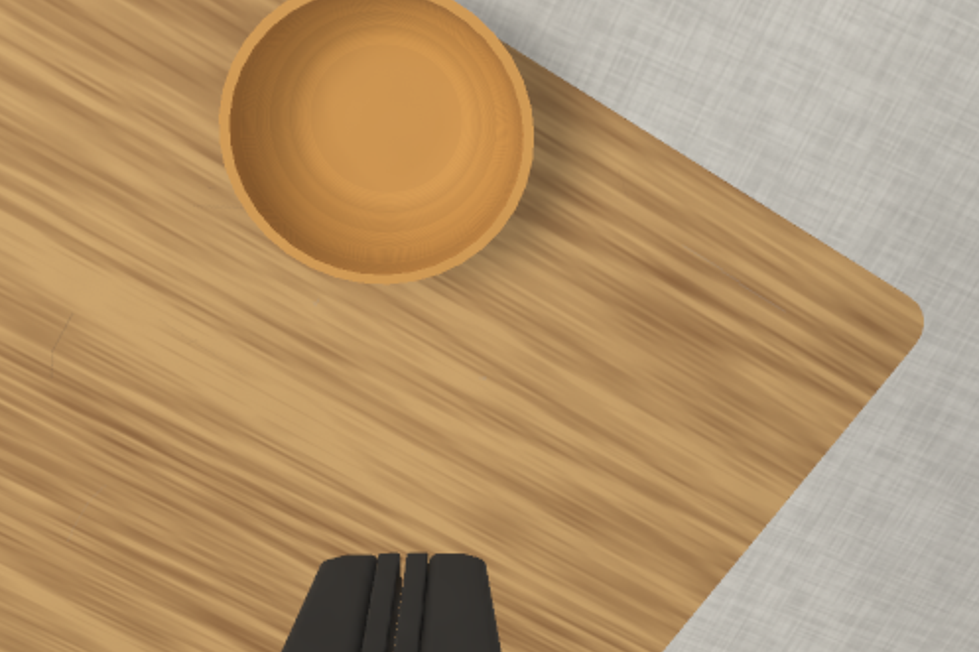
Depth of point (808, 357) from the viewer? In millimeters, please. 345
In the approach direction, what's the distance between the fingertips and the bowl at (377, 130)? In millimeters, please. 222
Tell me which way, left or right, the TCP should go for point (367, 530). left
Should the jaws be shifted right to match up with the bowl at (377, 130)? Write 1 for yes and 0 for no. 0
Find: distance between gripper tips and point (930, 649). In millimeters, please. 347
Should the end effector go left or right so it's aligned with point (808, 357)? right
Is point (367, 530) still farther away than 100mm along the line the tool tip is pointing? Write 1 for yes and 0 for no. 1
